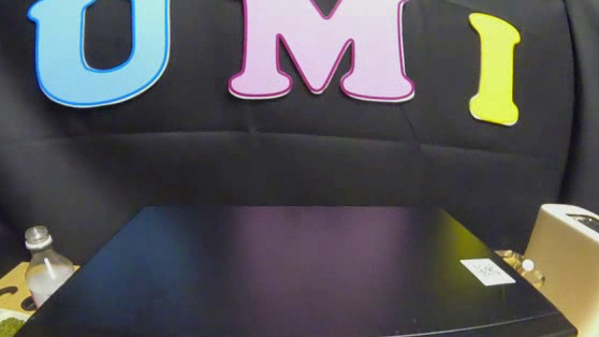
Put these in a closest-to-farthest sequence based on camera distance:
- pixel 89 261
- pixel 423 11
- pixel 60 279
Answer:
pixel 89 261 < pixel 60 279 < pixel 423 11

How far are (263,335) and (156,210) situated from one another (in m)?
0.209

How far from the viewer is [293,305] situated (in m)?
0.173

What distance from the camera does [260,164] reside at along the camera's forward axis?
66.1 cm

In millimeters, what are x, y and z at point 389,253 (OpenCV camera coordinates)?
(65, 67, 237)

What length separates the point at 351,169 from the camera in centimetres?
69.1

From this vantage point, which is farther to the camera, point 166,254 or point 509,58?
point 509,58

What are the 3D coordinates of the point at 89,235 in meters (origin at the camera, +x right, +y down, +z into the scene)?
(-0.414, 0.139, 0.596)

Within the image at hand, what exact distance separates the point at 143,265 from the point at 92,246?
1.674 feet

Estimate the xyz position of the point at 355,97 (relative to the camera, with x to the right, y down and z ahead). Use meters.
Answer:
(0.111, -0.162, 0.670)

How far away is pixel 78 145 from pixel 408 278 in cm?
62.2

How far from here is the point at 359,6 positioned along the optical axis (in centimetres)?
63.0

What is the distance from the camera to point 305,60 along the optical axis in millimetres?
641

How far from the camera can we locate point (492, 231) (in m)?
0.778

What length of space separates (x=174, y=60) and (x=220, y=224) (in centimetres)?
45.3

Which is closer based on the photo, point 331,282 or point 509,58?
point 331,282

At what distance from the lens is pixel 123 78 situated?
0.572 m

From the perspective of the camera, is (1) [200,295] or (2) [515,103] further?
(2) [515,103]

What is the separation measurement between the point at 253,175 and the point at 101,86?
0.351m

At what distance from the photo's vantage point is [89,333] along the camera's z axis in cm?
13.3

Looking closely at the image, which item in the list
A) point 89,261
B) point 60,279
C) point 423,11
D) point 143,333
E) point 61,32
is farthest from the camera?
point 423,11

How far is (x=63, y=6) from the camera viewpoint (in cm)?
50.6

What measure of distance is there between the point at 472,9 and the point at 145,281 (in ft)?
2.861
